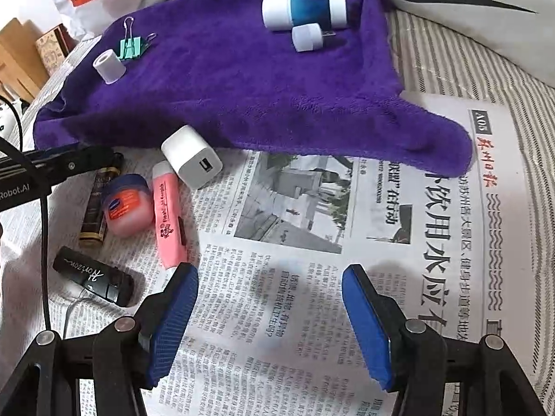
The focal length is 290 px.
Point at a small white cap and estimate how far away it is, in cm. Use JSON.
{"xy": [307, 37], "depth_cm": 20.3}
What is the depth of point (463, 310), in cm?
11.0
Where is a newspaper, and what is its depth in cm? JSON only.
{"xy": [311, 298], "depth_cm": 13.4}
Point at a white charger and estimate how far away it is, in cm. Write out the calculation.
Pixel: (191, 157)
Edges: (174, 172), (208, 144)
Apparent span = √((208 − 174)² + (172 − 144)²) = 44 px
Physical span ≈ 2.6 cm
Depth = focal length × physical span ÷ apparent span = 290 × 2.6 ÷ 44 = 17.1 cm
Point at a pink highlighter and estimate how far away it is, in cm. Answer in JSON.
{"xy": [167, 214], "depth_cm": 16.3}
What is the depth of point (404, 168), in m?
0.15
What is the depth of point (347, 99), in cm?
14.0
